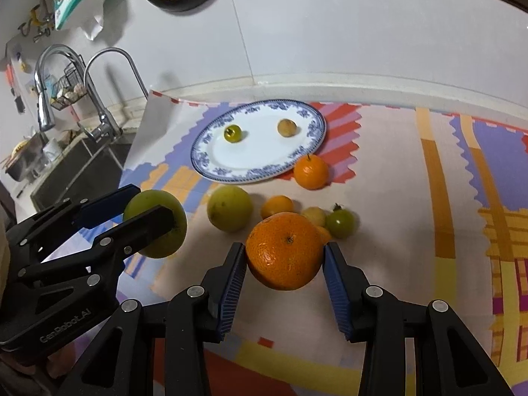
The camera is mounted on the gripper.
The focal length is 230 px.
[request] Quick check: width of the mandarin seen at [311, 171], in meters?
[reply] 0.042 m
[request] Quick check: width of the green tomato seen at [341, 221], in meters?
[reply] 0.031 m
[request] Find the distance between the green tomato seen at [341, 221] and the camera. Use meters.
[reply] 0.208 m
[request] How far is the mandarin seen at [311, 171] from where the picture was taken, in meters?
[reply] 0.253 m
